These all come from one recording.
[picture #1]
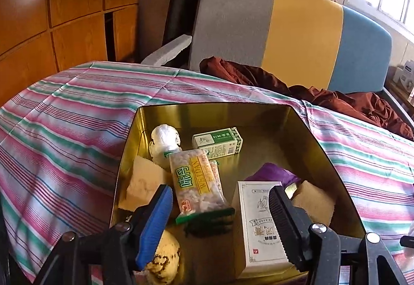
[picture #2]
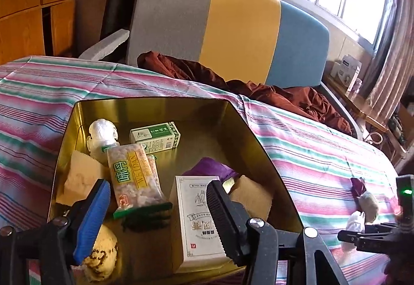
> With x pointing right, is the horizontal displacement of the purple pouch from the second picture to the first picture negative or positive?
Positive.
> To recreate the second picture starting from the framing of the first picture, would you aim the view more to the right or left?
Right.
